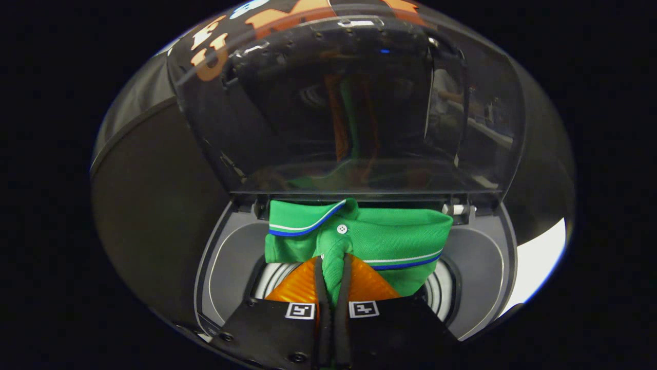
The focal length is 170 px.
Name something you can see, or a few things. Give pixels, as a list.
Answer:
- green polo shirt (390, 239)
- grey top panel (226, 262)

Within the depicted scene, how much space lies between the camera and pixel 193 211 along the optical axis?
0.220 meters
